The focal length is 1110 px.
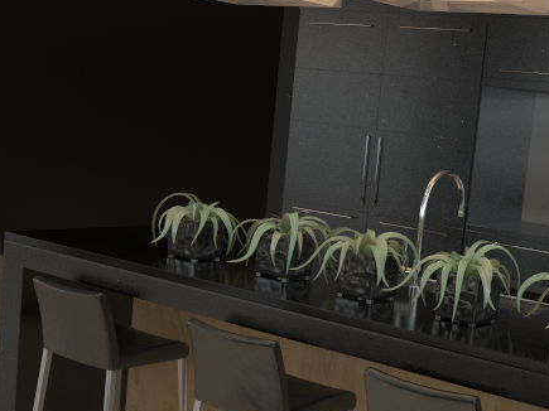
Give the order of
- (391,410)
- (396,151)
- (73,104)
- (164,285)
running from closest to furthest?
(391,410) → (164,285) → (396,151) → (73,104)

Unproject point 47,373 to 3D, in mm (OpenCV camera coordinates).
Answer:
(-843, 628, 4154)

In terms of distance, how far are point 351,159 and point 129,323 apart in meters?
2.74

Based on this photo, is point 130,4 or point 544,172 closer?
point 544,172

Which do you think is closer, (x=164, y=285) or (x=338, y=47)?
(x=164, y=285)

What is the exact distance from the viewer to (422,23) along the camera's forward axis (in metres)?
6.75

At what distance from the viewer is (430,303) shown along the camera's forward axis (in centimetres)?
360

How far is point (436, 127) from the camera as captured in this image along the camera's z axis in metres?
6.69

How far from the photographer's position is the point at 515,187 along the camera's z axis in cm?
698

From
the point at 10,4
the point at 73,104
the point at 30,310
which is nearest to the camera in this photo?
the point at 30,310

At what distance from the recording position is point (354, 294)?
3.56m

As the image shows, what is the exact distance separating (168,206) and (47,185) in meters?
1.60

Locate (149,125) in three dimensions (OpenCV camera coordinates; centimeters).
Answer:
(-126, -81, 1139)

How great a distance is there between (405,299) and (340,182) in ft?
11.7

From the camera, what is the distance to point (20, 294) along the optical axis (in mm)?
4289

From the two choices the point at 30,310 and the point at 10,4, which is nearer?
the point at 30,310

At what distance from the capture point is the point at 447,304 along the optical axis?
3333 millimetres

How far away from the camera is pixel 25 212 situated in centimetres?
1038

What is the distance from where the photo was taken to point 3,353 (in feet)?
14.3

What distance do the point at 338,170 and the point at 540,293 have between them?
3260mm

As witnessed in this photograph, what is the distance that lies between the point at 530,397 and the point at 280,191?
471 cm

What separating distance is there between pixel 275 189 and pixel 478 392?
13.2 ft

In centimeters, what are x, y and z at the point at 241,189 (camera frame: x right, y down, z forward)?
(-37, -17, 1259)
